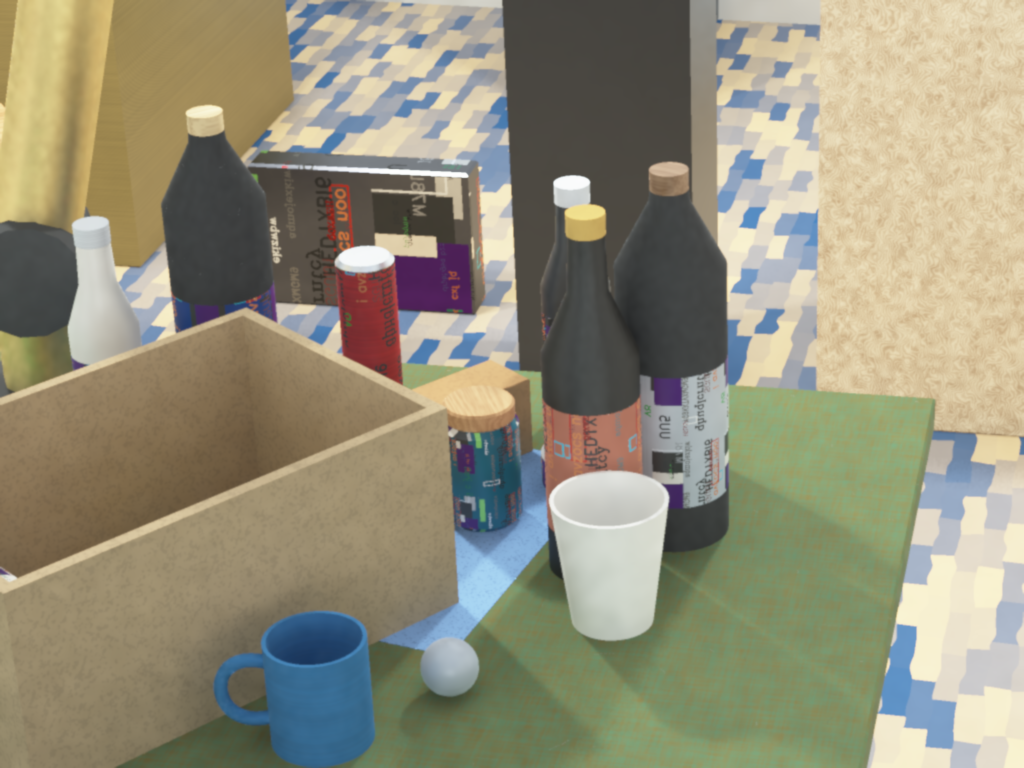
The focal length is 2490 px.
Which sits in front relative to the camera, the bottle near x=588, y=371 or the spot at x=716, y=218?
the bottle near x=588, y=371
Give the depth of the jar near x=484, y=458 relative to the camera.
200 cm
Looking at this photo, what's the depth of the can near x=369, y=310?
221 cm
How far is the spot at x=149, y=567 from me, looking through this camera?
172 cm
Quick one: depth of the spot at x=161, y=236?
417 cm
